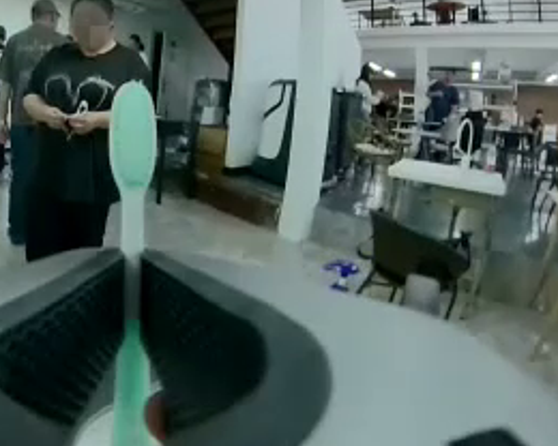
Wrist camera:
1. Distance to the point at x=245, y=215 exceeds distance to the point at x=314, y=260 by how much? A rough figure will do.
0.5 m.
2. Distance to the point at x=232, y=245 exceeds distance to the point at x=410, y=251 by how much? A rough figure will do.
1.0 m.
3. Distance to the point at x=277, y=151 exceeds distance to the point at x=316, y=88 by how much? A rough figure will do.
0.7 m.
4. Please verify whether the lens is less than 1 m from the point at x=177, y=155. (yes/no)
No.
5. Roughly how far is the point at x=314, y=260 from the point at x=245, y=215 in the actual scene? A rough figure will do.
0.8 m.
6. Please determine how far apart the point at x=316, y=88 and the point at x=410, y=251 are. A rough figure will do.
1.4 m.
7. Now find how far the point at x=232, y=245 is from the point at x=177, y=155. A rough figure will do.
1.4 m.
